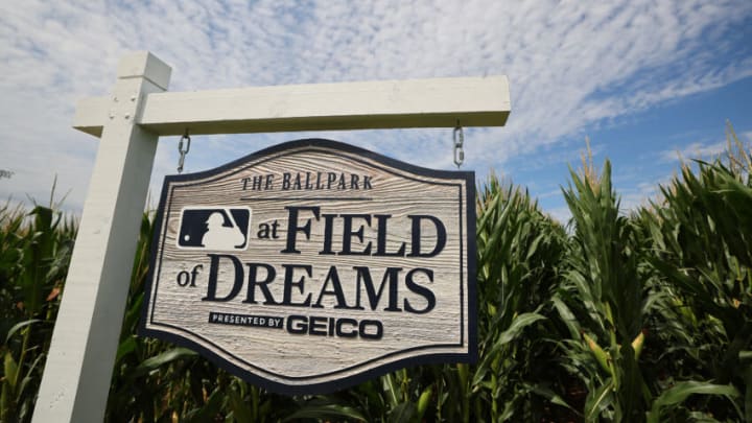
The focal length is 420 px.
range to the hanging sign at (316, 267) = 1.27 metres.
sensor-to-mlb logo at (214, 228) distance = 1.37 metres.
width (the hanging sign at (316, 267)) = 0.96 metres.
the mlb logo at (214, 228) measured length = 0.23 metres.
